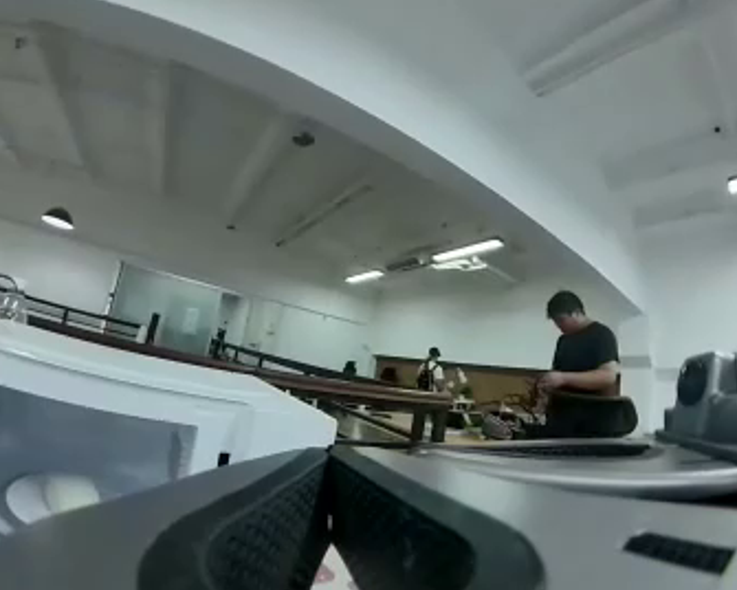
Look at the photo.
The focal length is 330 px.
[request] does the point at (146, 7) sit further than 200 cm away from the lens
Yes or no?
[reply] No
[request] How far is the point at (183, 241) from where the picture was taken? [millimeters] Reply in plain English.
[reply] Along the camera's viewing axis, the point at (183, 241) is 5006 mm out.
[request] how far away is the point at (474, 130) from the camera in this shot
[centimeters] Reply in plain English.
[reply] Seen from the camera, the point at (474, 130) lies at a depth of 184.3 cm.
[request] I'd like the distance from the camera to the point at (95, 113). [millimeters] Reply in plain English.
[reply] From the viewpoint of this photo, the point at (95, 113) is 2889 mm away.
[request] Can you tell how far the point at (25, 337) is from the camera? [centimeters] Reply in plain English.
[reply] From the lens, the point at (25, 337) is about 24.4 cm away.
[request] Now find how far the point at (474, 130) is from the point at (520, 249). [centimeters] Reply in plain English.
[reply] The direct distance between the point at (520, 249) and the point at (474, 130) works out to 317.6 cm.
